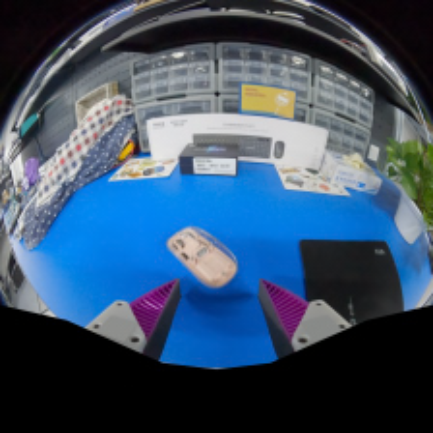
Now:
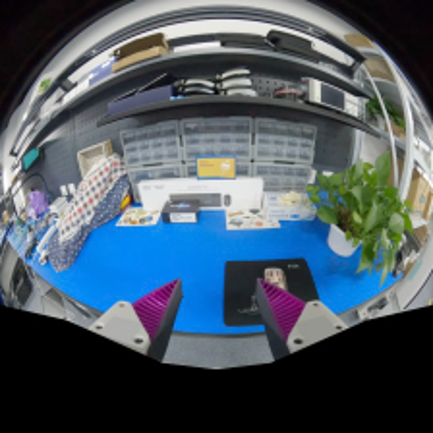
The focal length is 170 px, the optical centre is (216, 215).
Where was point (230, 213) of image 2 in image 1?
[283, 169]
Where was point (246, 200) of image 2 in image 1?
[304, 153]
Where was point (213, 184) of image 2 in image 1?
[262, 123]
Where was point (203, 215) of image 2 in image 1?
[244, 167]
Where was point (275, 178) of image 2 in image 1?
[334, 135]
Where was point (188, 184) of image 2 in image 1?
[224, 121]
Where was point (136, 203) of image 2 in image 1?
[142, 153]
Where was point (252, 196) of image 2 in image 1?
[312, 149]
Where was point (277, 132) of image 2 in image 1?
[338, 80]
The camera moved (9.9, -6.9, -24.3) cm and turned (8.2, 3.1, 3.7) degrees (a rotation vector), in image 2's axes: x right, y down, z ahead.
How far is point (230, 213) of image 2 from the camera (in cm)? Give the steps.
Match in image 1: (283, 169)
Lens distortion: too large to triangulate
Estimated depth: about 71.6 cm
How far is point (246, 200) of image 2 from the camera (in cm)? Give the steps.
Match in image 1: (304, 153)
Lens distortion: too large to triangulate
Estimated depth: about 70.6 cm
